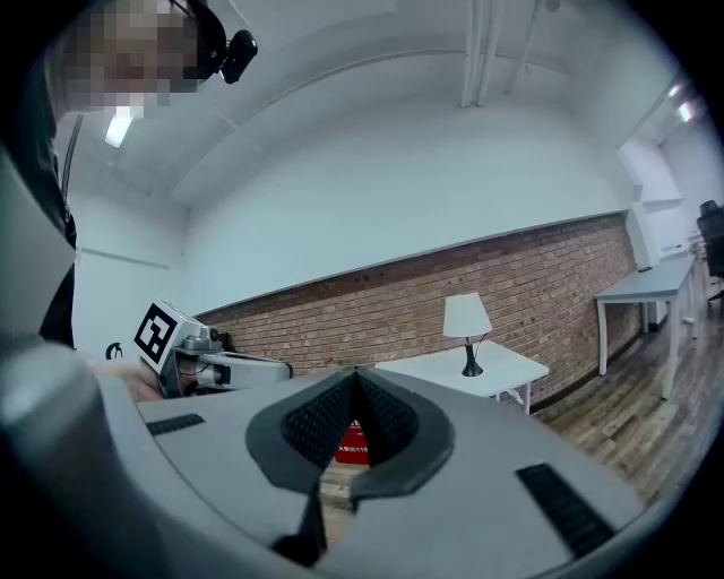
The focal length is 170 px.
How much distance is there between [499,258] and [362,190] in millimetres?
1117

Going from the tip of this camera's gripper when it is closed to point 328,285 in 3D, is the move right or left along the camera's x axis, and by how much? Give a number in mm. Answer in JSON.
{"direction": "left", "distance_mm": 256}

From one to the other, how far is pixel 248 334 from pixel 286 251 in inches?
37.08

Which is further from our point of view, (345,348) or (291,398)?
(345,348)

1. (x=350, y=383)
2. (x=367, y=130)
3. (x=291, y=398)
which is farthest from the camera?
(x=367, y=130)

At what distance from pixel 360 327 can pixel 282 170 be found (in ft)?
5.207

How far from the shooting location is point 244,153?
1460 millimetres

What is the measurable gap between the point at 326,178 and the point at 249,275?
1.055 m

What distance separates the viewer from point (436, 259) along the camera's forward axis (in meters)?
1.142

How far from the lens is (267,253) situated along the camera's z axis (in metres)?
1.302

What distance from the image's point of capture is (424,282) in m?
1.147

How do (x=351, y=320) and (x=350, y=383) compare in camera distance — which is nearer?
(x=350, y=383)

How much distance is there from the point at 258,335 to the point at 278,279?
63.7 cm

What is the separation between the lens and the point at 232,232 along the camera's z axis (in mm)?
1437

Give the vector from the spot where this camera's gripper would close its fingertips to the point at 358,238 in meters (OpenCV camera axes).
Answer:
(-0.023, -0.388, 1.036)

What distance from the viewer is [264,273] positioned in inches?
51.05

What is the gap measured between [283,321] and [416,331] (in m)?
1.087

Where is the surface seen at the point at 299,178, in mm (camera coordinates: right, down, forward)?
(-552, -954, 1300)

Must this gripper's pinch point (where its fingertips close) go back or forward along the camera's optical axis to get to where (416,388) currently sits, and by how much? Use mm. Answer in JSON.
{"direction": "back", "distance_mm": 26}

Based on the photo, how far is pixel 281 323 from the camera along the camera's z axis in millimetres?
1389

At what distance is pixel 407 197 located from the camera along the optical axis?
1093 mm

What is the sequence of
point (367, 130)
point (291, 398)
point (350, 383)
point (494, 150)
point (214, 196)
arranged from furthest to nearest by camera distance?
point (214, 196) > point (367, 130) > point (494, 150) > point (350, 383) > point (291, 398)

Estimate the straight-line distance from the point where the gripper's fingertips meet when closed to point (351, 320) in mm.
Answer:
1156

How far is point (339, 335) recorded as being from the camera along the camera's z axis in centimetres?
125.1

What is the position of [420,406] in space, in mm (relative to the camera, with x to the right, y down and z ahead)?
(25, 51, 62)

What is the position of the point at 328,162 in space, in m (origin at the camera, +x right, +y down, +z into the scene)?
(-0.289, -1.068, 1.261)

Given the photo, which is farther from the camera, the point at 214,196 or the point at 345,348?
the point at 214,196
